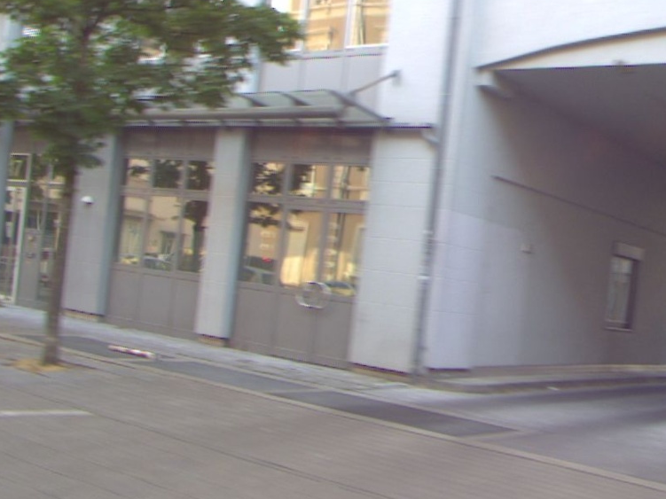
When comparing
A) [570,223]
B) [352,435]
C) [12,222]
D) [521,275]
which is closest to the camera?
[352,435]

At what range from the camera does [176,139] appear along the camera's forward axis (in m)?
16.2

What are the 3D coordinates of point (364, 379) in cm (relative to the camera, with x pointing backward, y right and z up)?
(-1214, 45, -173)

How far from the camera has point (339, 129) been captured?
13.5m

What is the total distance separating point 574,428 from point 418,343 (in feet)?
9.86

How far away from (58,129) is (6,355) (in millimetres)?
2910

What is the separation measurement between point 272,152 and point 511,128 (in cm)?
389

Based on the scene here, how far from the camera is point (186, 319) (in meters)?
15.6

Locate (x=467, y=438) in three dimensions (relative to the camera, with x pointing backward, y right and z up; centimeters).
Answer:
(-798, 124, -168)

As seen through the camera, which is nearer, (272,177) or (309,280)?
(309,280)

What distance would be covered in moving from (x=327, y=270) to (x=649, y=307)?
7.65 meters

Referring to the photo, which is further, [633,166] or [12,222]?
[12,222]

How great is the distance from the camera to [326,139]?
13.7 m

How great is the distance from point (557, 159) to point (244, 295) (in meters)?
5.47

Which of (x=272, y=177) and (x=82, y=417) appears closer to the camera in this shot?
(x=82, y=417)

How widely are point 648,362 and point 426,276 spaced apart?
312 inches

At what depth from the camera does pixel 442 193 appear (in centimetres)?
1191

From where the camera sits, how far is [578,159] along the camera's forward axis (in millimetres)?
14485

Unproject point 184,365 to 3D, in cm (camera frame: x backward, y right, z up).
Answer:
(-1189, -184, -146)

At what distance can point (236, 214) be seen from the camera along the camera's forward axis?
14773 millimetres

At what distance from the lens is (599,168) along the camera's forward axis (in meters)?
15.1

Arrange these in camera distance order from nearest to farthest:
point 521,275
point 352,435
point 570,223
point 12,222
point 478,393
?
point 352,435, point 478,393, point 521,275, point 570,223, point 12,222

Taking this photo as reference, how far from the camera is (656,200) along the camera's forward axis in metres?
17.0
